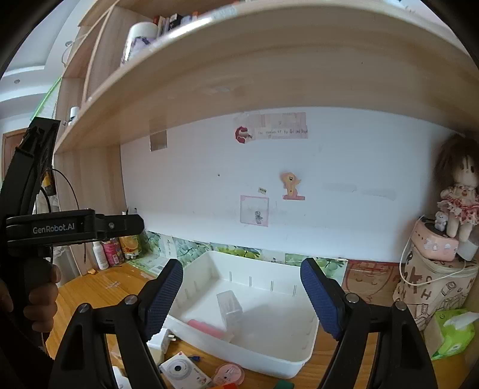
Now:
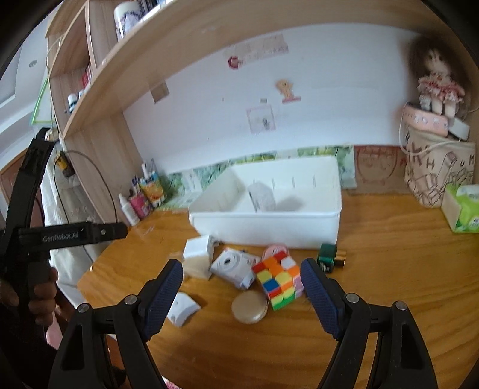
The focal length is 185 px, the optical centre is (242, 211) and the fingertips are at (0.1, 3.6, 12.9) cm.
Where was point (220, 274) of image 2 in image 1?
[169, 379]
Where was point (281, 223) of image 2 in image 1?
[239, 354]
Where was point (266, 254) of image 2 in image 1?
[217, 377]
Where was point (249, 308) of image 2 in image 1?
out of view
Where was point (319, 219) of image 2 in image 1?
[281, 364]
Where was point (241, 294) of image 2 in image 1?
out of view
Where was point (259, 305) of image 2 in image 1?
out of view
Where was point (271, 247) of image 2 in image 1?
[226, 367]
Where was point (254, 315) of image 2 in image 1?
out of view
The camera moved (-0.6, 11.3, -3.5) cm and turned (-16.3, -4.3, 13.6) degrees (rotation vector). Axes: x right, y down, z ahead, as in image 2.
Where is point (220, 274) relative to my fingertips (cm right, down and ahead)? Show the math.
In image 1: (169, 379)
Lens distortion: too large to triangulate
Depth ≈ 29.1 cm
Right of the camera ≈ -3.5 cm
Down from the camera ≈ 10.3 cm
From the fingertips = (right, down, depth) − fingertips = (-3.5, 10.3, 29.1) − (0.1, 3.6, 12.9) = (-3.6, 6.7, 16.2) cm
Is that point where the fingertips would close? no
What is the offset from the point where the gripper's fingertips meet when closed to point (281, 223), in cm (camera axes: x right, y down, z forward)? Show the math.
In image 1: (239, 354)
Lens distortion: too large to triangulate
Depth ≈ 28.8 cm
Right of the camera = (x − centre x) × depth ÷ focal length = (281 − 242) × 28.8 ÷ 185 = 6.1 cm
Down from the camera = (y − centre y) × depth ÷ focal length = (223 − 211) × 28.8 ÷ 185 = 1.9 cm
From the fingertips = (right, down, depth) − fingertips = (6.1, 1.9, 28.8) − (0.1, 3.6, 12.9) = (6.0, -1.7, 15.9) cm
Is that point where the fingertips would close? no
